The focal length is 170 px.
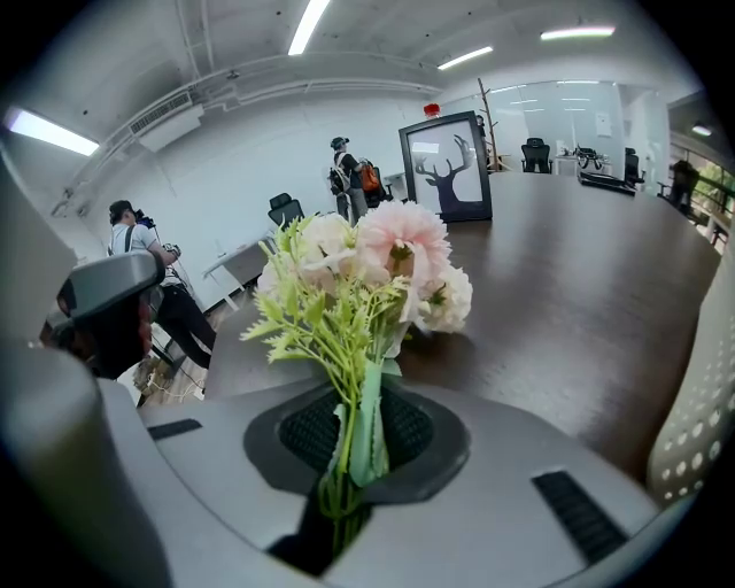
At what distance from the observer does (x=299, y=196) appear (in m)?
2.854

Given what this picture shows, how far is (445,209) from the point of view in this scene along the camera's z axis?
0.292 metres

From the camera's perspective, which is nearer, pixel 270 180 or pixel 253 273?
pixel 270 180

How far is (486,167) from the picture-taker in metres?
0.226

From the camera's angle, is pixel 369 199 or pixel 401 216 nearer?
pixel 401 216

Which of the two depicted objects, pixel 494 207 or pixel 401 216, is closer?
pixel 401 216

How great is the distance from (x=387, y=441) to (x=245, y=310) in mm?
319

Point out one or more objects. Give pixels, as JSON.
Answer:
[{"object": "white perforated basket", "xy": [703, 392]}]

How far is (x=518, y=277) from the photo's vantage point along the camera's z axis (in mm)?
139

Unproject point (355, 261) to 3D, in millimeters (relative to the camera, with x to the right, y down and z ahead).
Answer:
(-6, -17, 103)

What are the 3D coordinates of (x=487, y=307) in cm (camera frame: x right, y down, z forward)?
(10.4, 1.5, 12.9)

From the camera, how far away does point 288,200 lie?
8.198 feet

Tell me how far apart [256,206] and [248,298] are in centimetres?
160.8

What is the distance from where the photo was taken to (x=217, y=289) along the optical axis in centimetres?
277.4

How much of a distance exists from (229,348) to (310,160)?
3.603 metres

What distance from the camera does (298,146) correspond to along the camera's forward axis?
2.499 meters

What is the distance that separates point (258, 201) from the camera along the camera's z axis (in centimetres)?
255.0

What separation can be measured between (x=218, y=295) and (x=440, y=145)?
3962 mm
